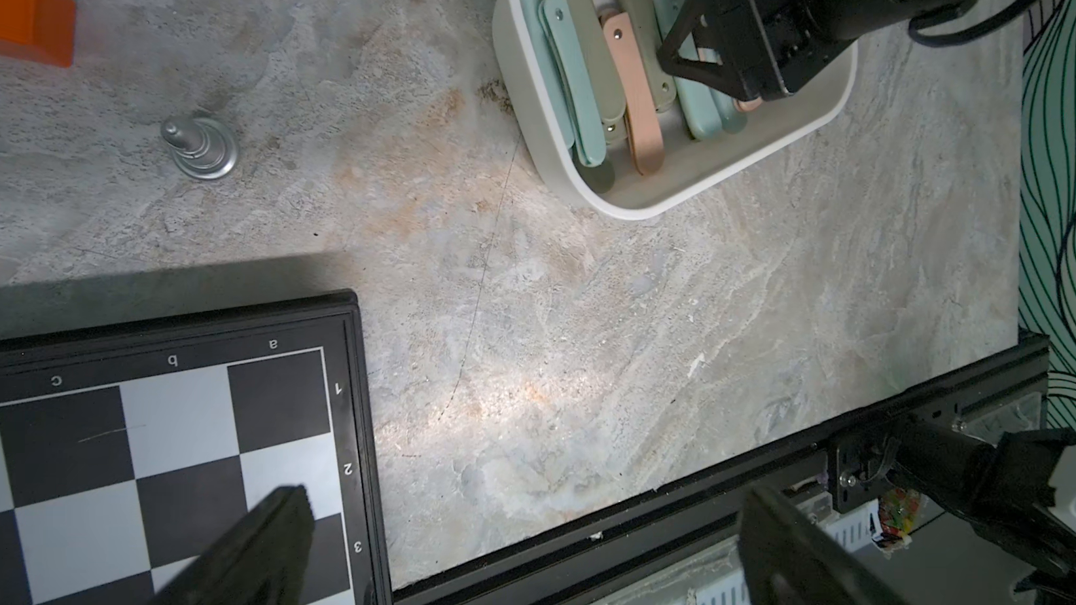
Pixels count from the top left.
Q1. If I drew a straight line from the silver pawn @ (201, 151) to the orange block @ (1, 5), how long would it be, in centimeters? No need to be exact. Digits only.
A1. 8

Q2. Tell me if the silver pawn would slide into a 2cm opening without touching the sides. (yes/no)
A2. no

